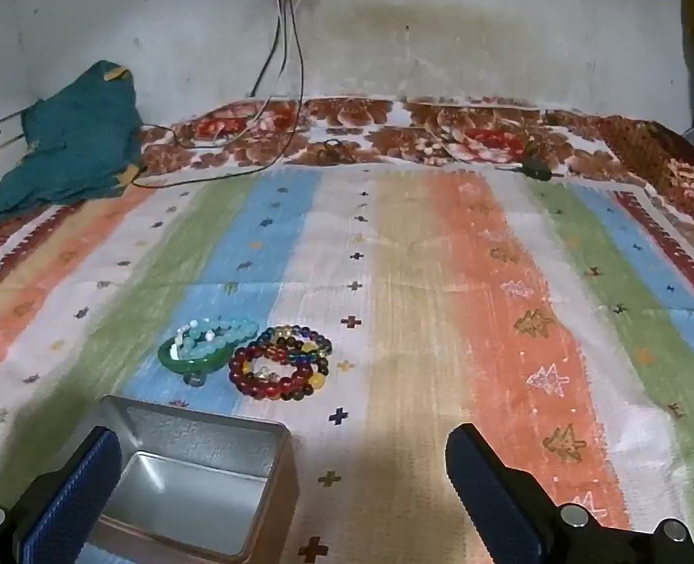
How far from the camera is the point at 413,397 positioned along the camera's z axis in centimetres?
32.1

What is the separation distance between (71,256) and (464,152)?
77.8cm

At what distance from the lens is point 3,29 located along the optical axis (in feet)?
2.61

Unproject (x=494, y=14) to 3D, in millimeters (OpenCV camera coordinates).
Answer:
(396, -682, 834)

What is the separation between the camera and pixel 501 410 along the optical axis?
308mm

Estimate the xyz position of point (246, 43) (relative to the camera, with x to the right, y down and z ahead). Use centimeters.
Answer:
(-24.2, -64.3, 93.9)

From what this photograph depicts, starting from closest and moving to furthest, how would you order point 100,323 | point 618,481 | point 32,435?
1. point 618,481
2. point 32,435
3. point 100,323

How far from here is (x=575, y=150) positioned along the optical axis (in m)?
0.81

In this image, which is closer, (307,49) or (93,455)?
(93,455)

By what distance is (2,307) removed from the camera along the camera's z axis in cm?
44.6

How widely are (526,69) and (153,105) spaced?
41.18 inches

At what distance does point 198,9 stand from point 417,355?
1.06 meters

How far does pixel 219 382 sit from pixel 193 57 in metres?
1.00

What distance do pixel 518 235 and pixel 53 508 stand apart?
58.2 cm

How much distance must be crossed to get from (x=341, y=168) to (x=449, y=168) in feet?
0.70

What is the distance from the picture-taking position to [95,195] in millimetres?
776

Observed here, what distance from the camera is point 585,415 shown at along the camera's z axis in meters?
0.29

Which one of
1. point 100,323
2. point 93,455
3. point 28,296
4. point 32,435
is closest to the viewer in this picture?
point 93,455

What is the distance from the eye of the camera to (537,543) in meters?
0.06

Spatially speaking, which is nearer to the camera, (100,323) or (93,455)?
(93,455)

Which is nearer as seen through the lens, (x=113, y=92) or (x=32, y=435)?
(x=32, y=435)

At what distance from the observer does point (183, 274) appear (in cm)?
49.3

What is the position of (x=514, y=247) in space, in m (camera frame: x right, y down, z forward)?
(0.224, -0.049, 0.516)
